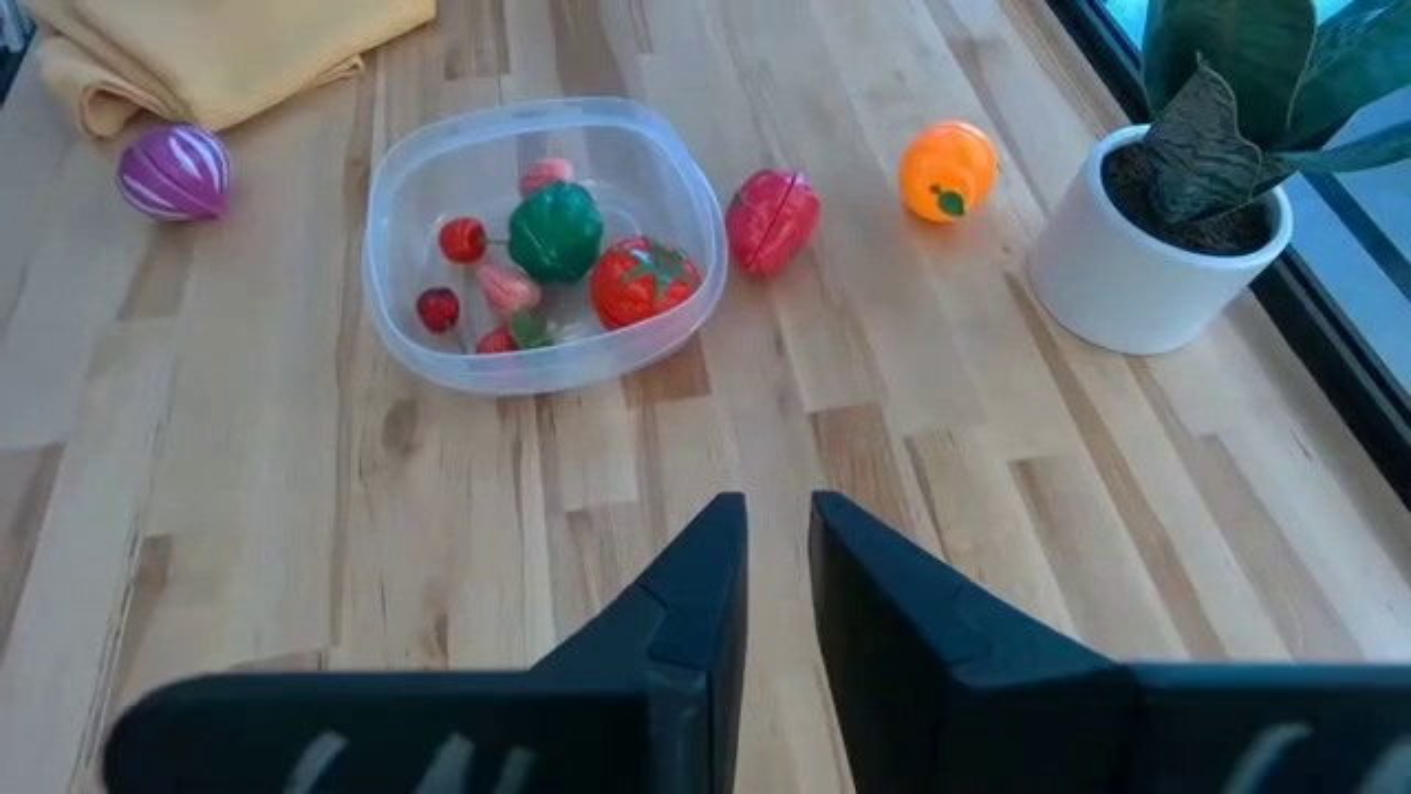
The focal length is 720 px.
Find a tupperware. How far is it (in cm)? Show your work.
Location: (397, 309)
Endpoints: (365, 272), (723, 221)
Size in pixels = sqrt((723 - 365)^2 + (272 - 221)^2) = 362 px
True size: about 17.8 cm
Distance = focal length * true size / size in pixels = 720 * 17.8 / 362 = 35.4 cm
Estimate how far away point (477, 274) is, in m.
0.394
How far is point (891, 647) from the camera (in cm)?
6.9
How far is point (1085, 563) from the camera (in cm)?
33.4
